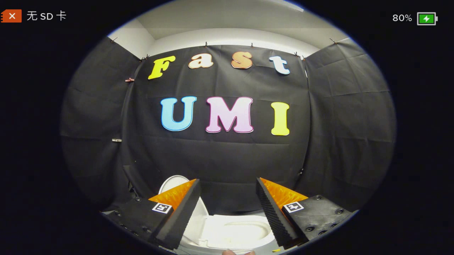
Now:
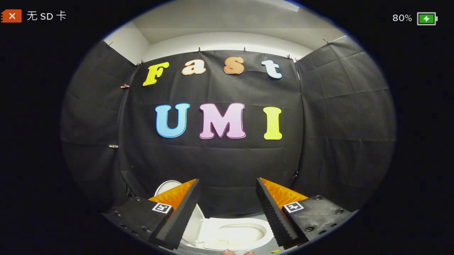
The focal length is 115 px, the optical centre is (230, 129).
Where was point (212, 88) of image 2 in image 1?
[220, 82]
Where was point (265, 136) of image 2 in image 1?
[272, 132]
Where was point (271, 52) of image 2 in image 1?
[278, 49]
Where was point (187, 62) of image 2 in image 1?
[194, 56]
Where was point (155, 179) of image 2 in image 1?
[159, 174]
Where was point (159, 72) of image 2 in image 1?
[165, 65]
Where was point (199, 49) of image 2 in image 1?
[206, 43]
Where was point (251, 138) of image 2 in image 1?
[259, 133]
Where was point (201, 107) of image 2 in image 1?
[208, 100]
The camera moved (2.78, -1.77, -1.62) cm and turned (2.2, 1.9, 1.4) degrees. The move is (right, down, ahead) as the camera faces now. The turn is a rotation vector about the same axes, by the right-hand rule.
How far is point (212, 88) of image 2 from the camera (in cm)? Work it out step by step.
Same point in image 1: (220, 82)
Lens distortion: too large to triangulate
Depth ≈ 94.0 cm
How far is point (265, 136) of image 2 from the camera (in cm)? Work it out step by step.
Same point in image 1: (272, 132)
Lens distortion: small
Corrected for the turn = (272, 132) rotated by (-2.2, -1.9, -1.4) degrees = (268, 135)
Parallax in x = 268 - 265 = 3 px, too small to triangulate
Depth ≈ 90.4 cm
